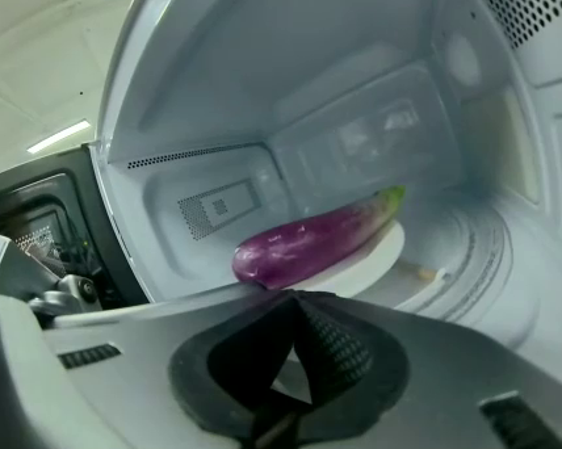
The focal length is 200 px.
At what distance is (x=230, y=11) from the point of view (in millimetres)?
55

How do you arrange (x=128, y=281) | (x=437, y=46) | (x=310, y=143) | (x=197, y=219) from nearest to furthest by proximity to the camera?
(x=437, y=46)
(x=128, y=281)
(x=197, y=219)
(x=310, y=143)

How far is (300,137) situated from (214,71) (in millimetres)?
225

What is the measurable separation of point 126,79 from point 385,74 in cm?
27.3

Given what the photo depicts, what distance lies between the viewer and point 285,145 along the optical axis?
32.5 centimetres

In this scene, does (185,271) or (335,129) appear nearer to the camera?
(185,271)

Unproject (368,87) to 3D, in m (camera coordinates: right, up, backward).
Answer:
(0.117, 0.182, -0.211)

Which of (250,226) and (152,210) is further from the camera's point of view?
(250,226)

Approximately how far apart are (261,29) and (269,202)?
0.885 ft

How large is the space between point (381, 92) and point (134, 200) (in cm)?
31.7

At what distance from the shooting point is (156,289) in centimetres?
17.6

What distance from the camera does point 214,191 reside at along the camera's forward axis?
0.884 feet

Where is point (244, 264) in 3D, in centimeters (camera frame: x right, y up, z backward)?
(-2.5, -2.8, -14.0)

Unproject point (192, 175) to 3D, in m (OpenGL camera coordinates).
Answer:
(-0.112, 0.059, -0.232)

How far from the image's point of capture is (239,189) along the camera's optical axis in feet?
0.997

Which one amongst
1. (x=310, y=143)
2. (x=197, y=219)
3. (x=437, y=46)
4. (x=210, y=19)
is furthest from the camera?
(x=310, y=143)

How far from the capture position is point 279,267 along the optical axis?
13.6 centimetres

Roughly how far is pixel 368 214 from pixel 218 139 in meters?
0.196

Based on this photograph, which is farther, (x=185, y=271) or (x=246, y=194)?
(x=246, y=194)

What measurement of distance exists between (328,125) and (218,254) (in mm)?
242

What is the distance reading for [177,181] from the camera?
0.217 metres

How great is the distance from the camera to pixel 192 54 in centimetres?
7.5

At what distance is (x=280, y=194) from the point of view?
1.133 feet
